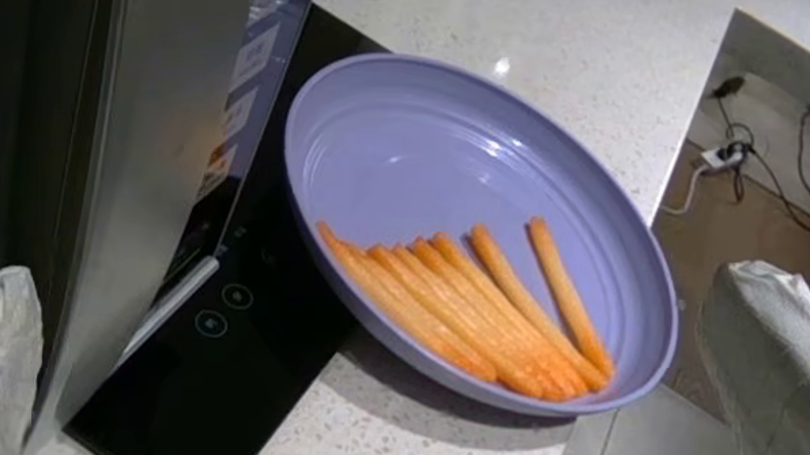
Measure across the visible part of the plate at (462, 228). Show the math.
True size ≈ 19.1 cm
Edges: (294, 99), (658, 379)
Size in pixels = √((658 - 294)² + (379 - 99)²) = 459 px
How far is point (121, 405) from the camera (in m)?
0.288
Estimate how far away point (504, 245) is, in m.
0.404
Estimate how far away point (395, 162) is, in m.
0.403
